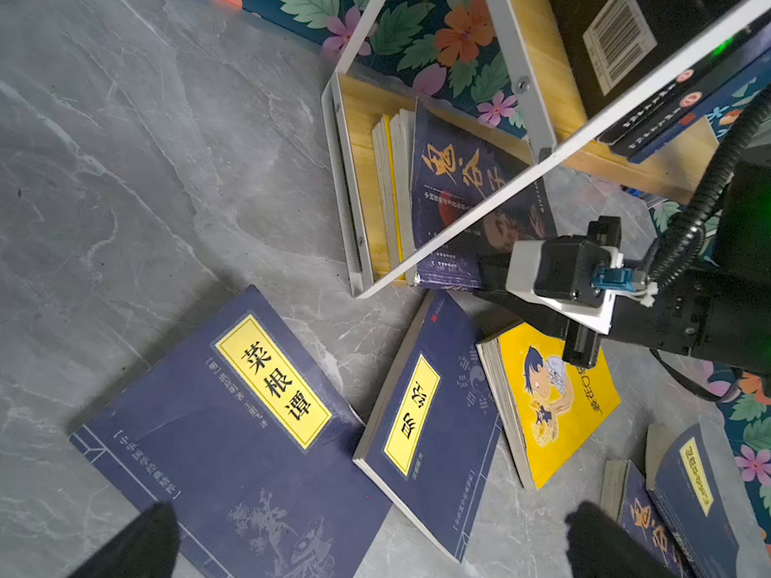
Query: If a caption for this image read 'the yellow book seen at (556, 401) is on the left, the navy book seen at (233, 433) is on the right', would the caption contain an error?
Result: yes
Query: Turning the camera which way, left or right, would succeed in moving the navy book seen at (233, 433) toward the centre of the frame?
Result: left
Query: False or true: from the camera, it is false that the yellow label seen at (249, 349) is right of the yellow book seen at (556, 401)?
Result: true
Query: Would the horizontal pixel coordinate of the centre be larger than that of the yellow label seen at (249, 349)?
Result: yes
Query: If this scene were split into depth-ordered layers for compositing, would the layer for the yellow book seen at (556, 401) sit above the layer for the yellow label seen at (249, 349)?
Result: no
